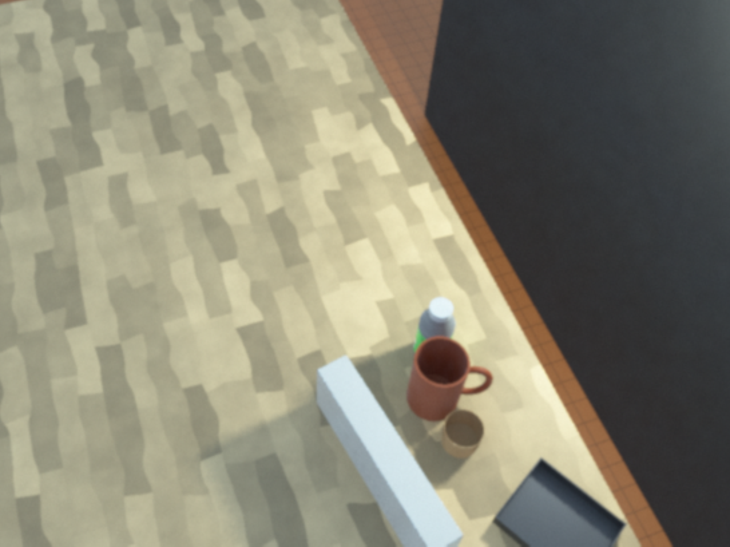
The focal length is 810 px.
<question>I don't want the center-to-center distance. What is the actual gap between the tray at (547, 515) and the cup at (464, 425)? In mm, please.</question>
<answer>67 millimeters</answer>
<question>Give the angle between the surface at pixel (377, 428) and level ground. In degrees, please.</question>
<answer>0°</answer>
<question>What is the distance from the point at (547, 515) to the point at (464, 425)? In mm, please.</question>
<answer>150 millimeters</answer>
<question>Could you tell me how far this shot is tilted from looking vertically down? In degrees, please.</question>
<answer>33°</answer>
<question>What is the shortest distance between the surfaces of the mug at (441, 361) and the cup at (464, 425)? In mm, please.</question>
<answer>7 millimeters</answer>
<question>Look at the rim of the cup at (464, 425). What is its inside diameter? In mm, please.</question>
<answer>51 millimeters</answer>
